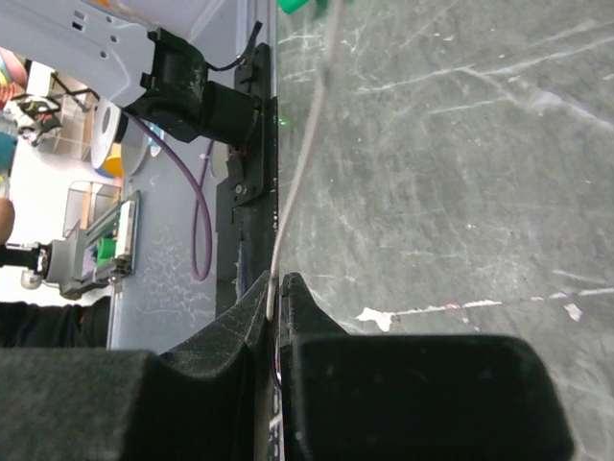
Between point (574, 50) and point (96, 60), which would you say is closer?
point (574, 50)

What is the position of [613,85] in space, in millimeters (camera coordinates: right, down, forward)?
(162, -76, 221)

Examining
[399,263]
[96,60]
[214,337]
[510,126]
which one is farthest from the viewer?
[96,60]

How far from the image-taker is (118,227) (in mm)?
848

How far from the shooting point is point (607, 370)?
0.203 m

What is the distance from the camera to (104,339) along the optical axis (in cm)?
94.9

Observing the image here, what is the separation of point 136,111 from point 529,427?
1.426 ft

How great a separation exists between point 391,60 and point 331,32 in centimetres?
10.2

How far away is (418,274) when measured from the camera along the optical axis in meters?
0.294

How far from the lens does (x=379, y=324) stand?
1.029 feet

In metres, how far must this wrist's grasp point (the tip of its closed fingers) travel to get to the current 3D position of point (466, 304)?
0.161

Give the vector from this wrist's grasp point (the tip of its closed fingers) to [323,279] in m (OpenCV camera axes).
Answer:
(0.024, 0.026, 0.219)

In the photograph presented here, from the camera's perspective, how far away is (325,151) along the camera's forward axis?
39.5 centimetres

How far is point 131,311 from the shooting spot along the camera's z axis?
2.407ft

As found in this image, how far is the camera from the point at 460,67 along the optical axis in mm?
295

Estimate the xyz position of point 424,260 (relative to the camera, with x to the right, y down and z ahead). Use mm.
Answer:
(82, 21, 292)

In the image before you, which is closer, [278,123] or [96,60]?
[96,60]

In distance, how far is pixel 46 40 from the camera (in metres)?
0.330

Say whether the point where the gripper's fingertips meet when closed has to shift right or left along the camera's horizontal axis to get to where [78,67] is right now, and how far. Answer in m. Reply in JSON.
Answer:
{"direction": "left", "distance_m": 0.190}

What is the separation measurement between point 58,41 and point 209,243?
0.835ft

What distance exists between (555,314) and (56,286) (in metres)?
1.103

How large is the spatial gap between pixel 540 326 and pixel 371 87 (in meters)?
0.232

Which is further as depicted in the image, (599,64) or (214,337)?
(599,64)

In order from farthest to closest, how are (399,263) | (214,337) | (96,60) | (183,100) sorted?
1. (183,100)
2. (96,60)
3. (399,263)
4. (214,337)

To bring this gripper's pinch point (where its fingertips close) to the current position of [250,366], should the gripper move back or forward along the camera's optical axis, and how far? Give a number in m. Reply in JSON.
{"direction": "back", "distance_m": 0.077}

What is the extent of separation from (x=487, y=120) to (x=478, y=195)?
0.163ft

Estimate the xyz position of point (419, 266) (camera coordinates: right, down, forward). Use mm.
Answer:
(79, 25, 295)
